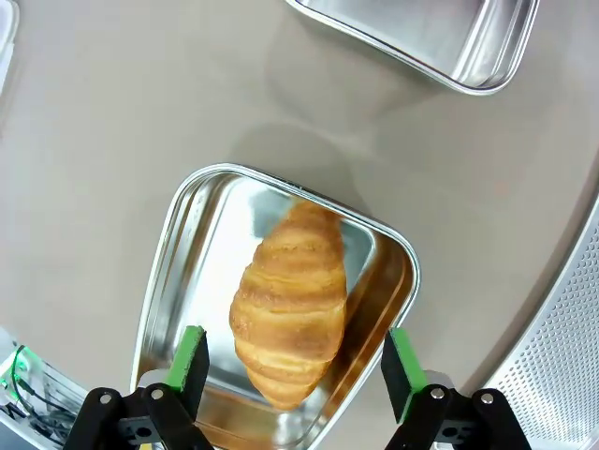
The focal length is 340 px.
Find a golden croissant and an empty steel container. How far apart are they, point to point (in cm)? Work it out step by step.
Golden croissant: at (292, 300), depth ~ 17.7 cm
Empty steel container: at (441, 48), depth ~ 17.1 cm
Difference across the image ~ 17.2 cm
Depth difference = 17.7 - 17.1 = 0.6 cm
Distance = sqrt(difference across the image**2 + depth difference**2) = sqrt(17.2**2 + 0.6**2) = 17.2 cm
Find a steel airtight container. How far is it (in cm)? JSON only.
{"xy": [173, 243], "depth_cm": 16.8}
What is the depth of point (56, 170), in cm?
20.4
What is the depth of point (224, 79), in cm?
18.5
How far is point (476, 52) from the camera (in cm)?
16.7
